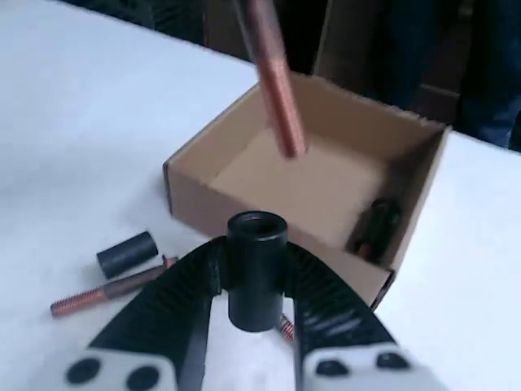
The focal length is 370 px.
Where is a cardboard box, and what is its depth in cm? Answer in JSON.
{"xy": [371, 151], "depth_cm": 34.1}
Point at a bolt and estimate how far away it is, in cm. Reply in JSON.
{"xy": [63, 307], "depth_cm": 21.6}
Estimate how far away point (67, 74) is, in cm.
40.1
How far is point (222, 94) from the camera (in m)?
0.41
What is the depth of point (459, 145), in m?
0.37
